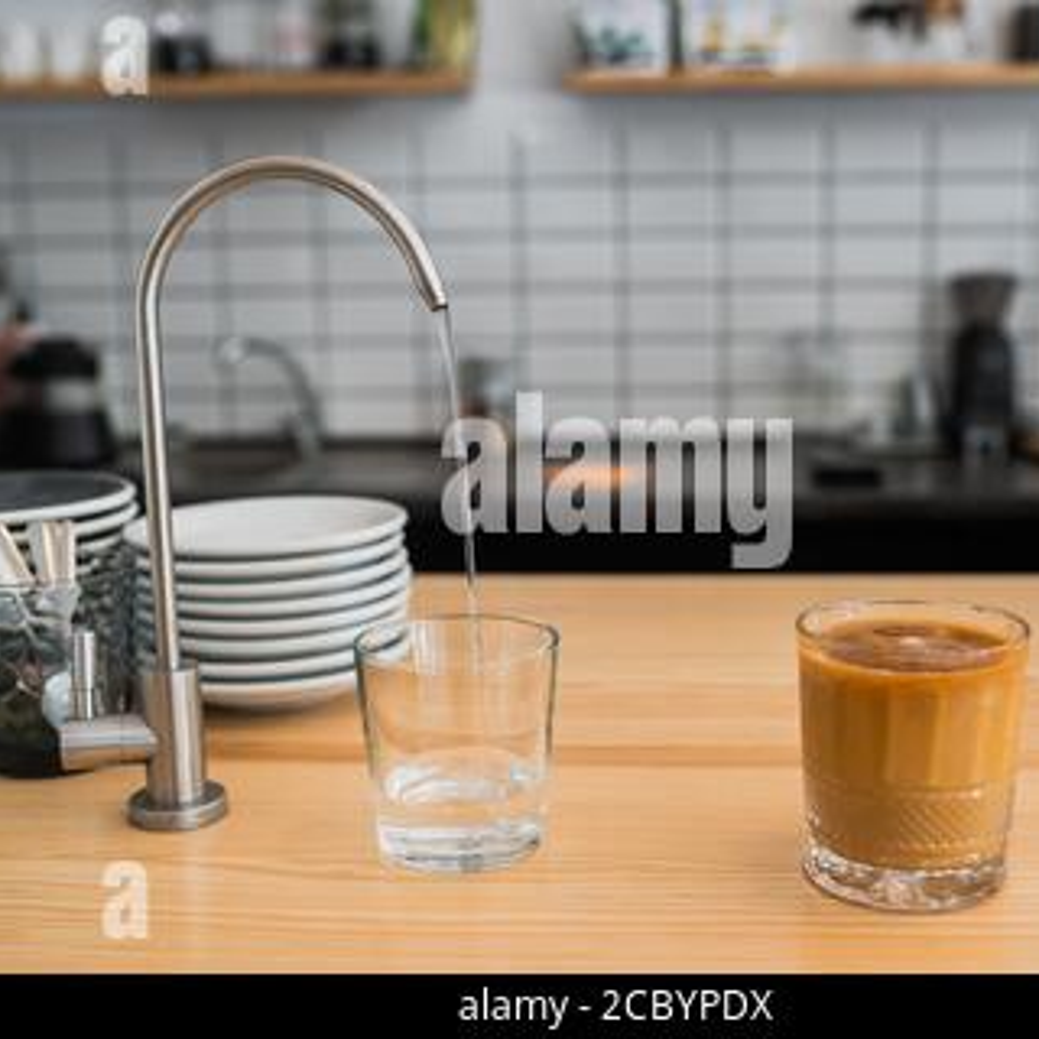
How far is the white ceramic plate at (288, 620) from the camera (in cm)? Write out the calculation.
Edges: (137, 620), (407, 605)
True size ≈ 18.2 cm
Size in the image = √((407 − 137)² + (620 − 605)²) = 270 px
Focal length ≈ 1740 px
Depth = focal length × true size ÷ size in the image = 1740 × 18.2 ÷ 270 = 117.3 cm
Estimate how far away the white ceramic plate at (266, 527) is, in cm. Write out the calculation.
Edges: (126, 534), (406, 518)
True size ≈ 21.7 cm
Size in the image = √((406 − 126)² + (534 − 518)²) = 280 px
Depth = focal length × true size ÷ size in the image = 1740 × 21.7 ÷ 280 = 134.8 cm
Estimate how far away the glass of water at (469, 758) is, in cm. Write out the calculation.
Edges: (458, 613), (456, 873)
True size ≈ 14.3 cm
Size in the image = √((458 − 456)² + (873 − 613)²) = 260 px
Depth = focal length × true size ÷ size in the image = 1740 × 14.3 ÷ 260 = 95.7 cm
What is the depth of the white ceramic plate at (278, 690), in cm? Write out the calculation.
Edges: (201, 693), (353, 690)
True size ≈ 10.3 cm
Size in the image = √((353 − 201)² + (693 − 690)²) = 152 px
Depth = focal length × true size ÷ size in the image = 1740 × 10.3 ÷ 152 = 117.9 cm
